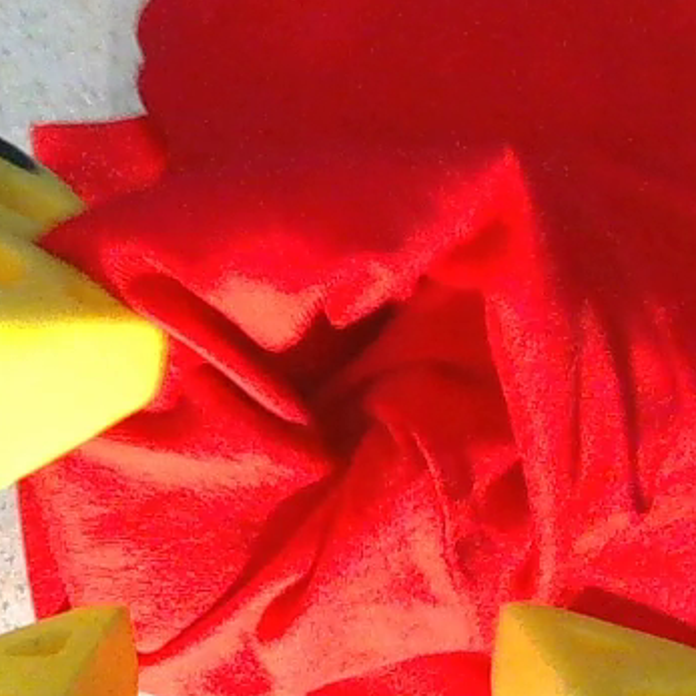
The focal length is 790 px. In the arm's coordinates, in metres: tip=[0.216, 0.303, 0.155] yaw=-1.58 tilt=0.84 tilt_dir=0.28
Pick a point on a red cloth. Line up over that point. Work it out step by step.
Red cloth: pixel (520, 205)
Where the gripper would land: (409, 638)
Error right in the picture ≈ 0.029 m
Error up in the picture ≈ 0.063 m
Picture right, in the arm's axes = (cos(yaw), sin(yaw)) = (cos(-1.58), sin(-1.58)) = (-0.009, -1.000)
Picture up, in the arm's axes = (-sin(yaw), cos(yaw)) = (1.000, -0.009)
Move = error right * picture right + error up * picture up = 0.029 * (-0.009, -1.000) + 0.063 * (1.000, -0.009) = (0.063, -0.030) m
New position = tip + move = (0.216, 0.303) + (0.063, -0.030) = (0.279, 0.273) m
Length of the move = sqrt(0.063^2 + (-0.030)^2) = 0.070 m
Already lined up (within 0.02 m)? 0.070 >= 0.02, so no
